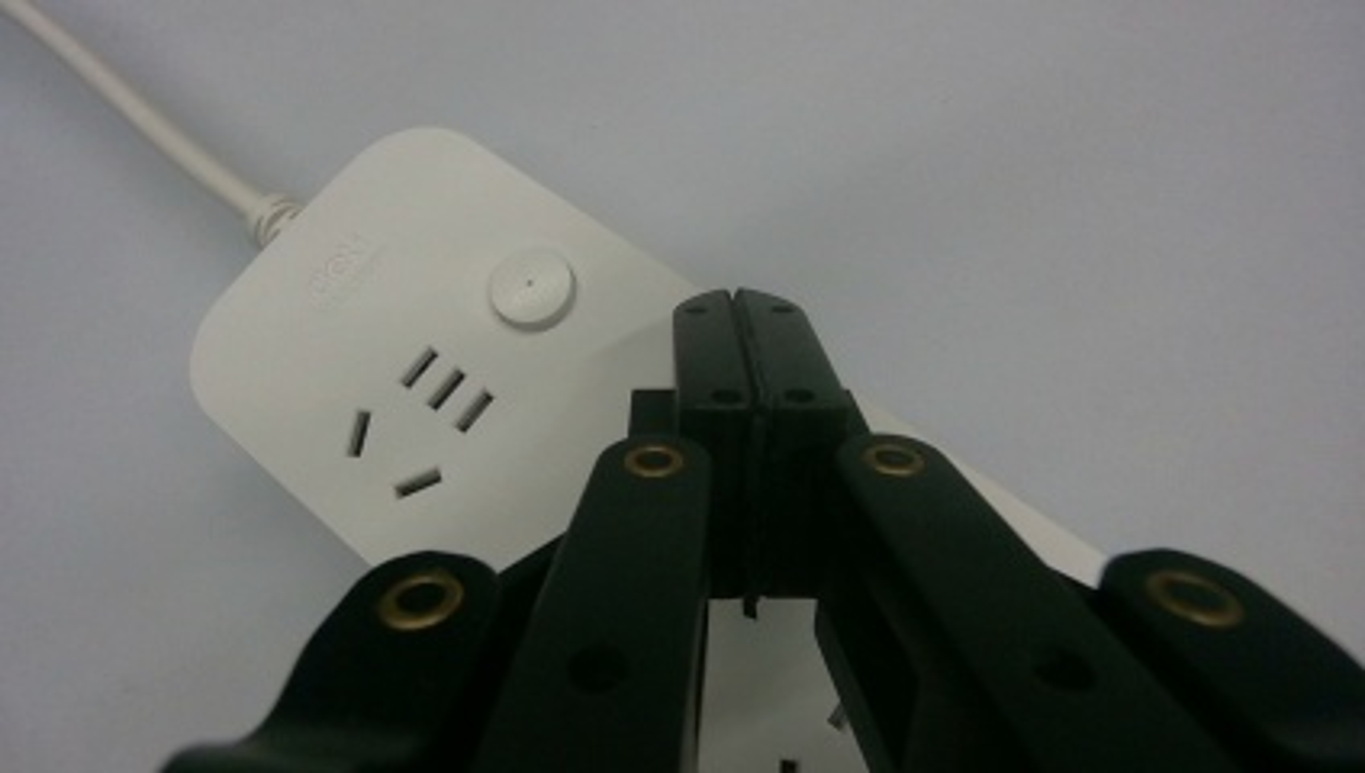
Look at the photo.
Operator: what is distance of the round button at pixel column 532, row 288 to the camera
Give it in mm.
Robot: 117 mm
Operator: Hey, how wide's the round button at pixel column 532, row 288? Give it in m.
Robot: 0.014 m
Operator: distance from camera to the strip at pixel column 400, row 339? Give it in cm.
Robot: 11.8 cm
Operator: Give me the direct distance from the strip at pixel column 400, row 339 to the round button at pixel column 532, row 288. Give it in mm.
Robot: 24 mm
